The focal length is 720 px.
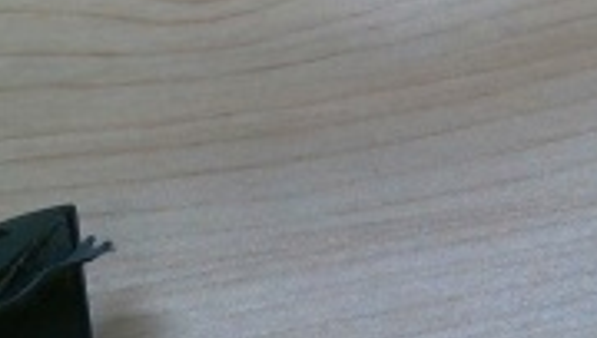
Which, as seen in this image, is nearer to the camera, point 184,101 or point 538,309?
point 538,309

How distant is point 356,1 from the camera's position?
13.1 centimetres

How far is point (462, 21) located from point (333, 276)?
54mm

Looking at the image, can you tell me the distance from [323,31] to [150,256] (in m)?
0.050

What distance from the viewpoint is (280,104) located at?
120 millimetres

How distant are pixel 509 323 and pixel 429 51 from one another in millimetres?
50

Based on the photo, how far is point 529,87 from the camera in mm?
120

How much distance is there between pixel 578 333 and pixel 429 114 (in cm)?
4.2

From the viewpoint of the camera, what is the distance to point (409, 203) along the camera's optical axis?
110 millimetres

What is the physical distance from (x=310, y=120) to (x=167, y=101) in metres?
0.024

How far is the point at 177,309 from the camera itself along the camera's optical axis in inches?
4.06

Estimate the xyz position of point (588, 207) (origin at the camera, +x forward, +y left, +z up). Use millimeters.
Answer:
(108, -44, -6)

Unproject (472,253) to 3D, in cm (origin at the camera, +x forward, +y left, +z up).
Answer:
(10.5, -2.6, -1.3)

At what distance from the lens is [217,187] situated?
0.370 ft

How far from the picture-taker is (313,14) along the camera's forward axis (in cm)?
13.0

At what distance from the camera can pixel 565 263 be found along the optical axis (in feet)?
0.340

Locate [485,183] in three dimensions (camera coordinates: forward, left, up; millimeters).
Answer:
(111, -29, -2)

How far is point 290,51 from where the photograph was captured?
0.126 meters

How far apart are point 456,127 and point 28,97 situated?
0.232ft
